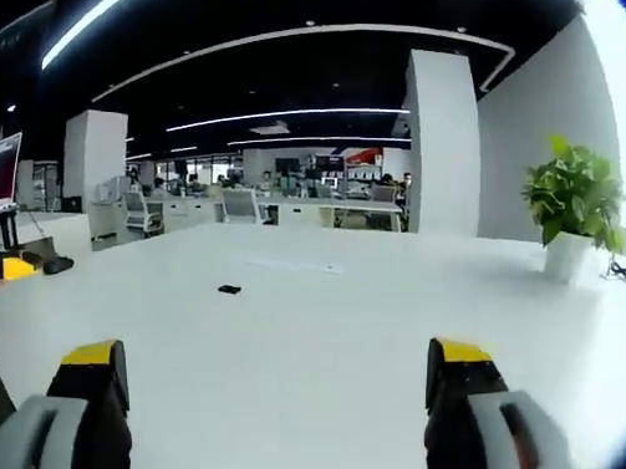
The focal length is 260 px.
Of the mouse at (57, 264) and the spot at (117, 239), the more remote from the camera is the spot at (117, 239).
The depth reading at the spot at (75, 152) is 3.23 meters.
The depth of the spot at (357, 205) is 2.61 meters.
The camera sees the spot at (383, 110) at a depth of 4.52 meters.
